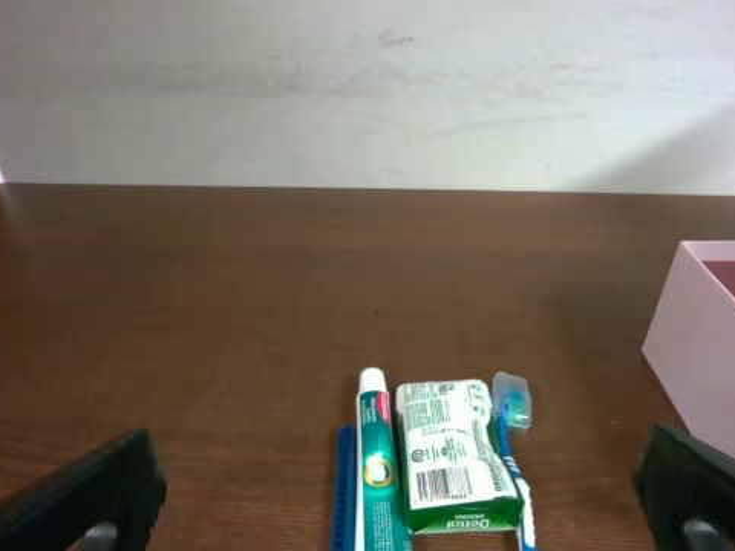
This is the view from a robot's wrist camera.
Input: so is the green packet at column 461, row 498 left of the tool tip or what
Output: no
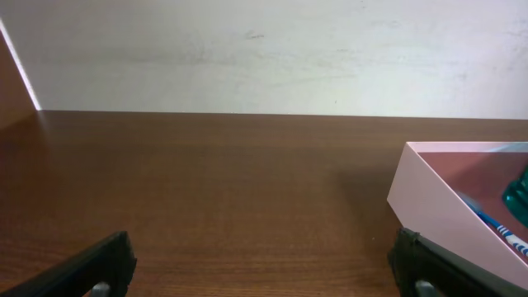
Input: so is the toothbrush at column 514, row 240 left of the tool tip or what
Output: no
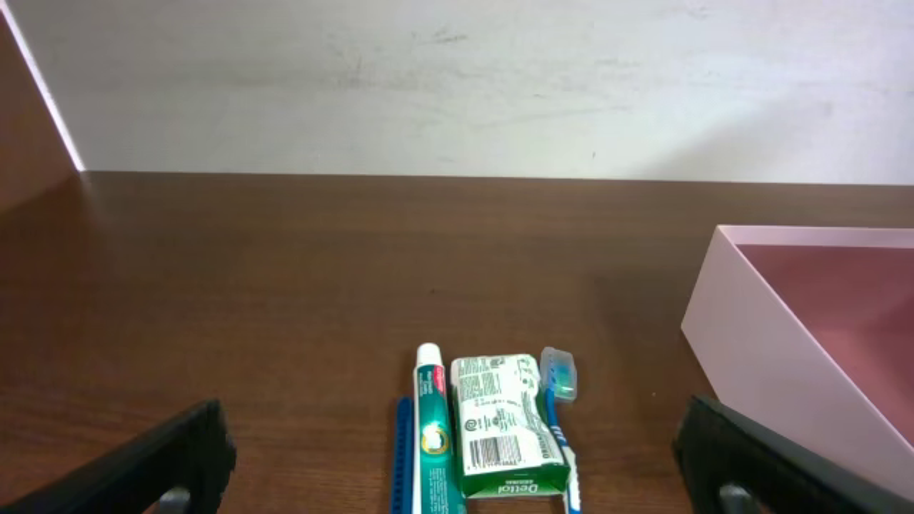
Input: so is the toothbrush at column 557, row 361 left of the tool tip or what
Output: no
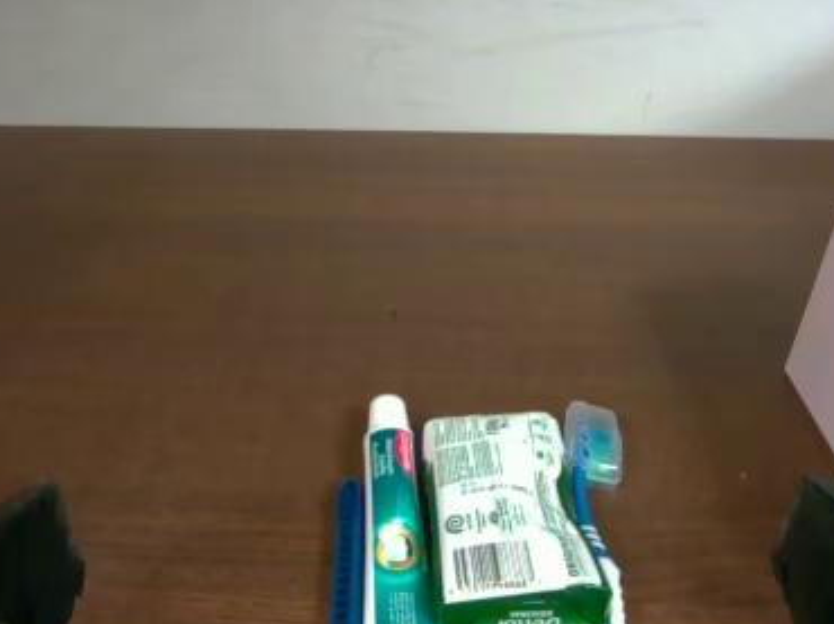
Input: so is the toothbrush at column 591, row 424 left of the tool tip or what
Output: no
